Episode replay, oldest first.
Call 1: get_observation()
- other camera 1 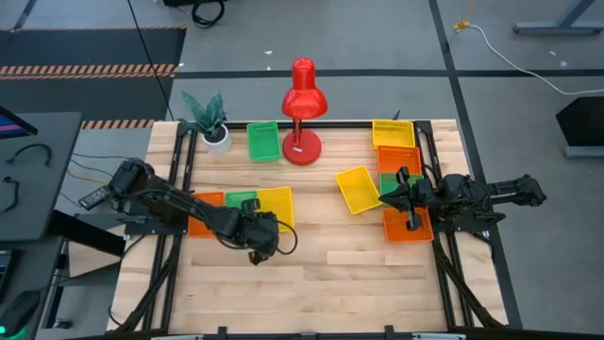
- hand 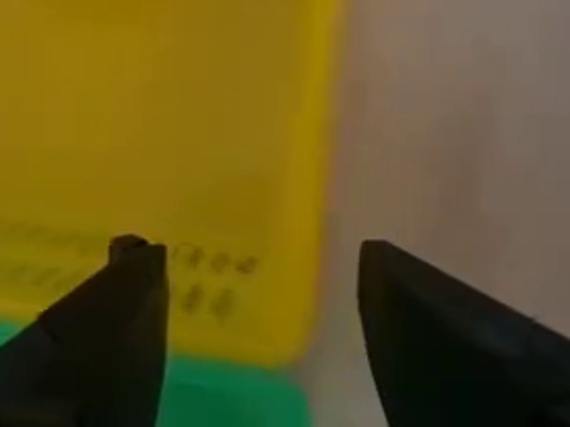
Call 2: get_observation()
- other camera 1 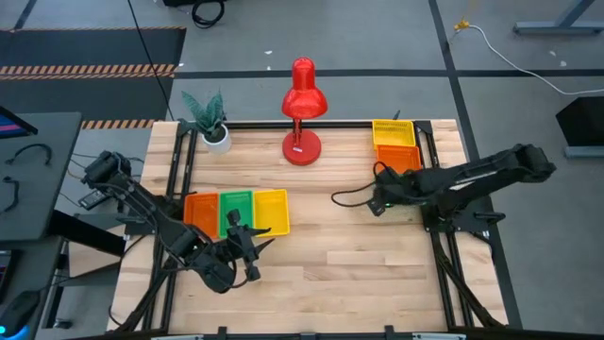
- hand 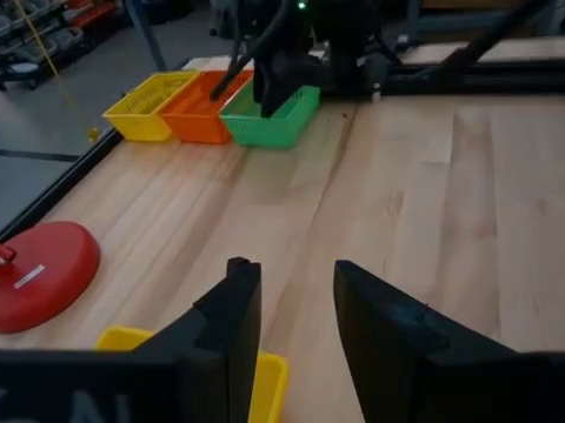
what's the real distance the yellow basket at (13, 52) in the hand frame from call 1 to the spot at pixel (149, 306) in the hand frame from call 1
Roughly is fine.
0.13 metres

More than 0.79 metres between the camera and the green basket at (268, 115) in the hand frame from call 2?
No

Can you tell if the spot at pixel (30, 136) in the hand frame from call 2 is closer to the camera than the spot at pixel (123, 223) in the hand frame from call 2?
No

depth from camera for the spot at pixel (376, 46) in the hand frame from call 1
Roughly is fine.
0.18 metres

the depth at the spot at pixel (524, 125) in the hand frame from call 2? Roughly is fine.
0.54 metres

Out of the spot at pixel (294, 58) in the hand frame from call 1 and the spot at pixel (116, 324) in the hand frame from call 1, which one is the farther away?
The spot at pixel (294, 58) in the hand frame from call 1

